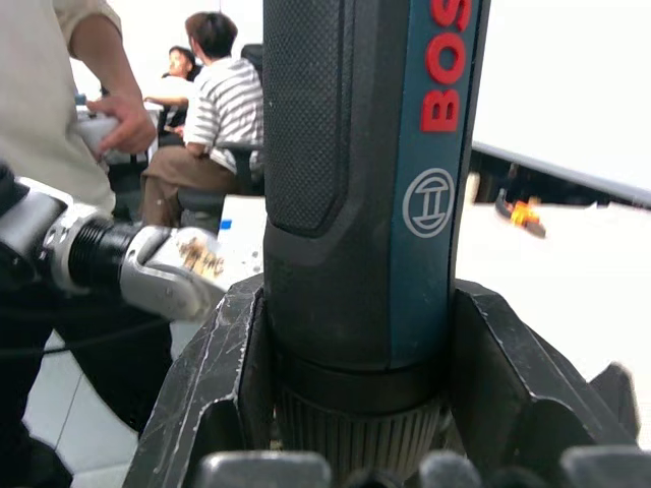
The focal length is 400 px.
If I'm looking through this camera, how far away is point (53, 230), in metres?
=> 0.287 m.
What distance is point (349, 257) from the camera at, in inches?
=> 2.5 in.
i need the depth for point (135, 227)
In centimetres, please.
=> 28.7 cm.
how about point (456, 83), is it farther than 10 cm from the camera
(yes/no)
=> No.
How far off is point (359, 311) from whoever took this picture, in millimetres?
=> 67 mm.
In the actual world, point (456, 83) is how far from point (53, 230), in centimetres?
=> 31.5 cm.
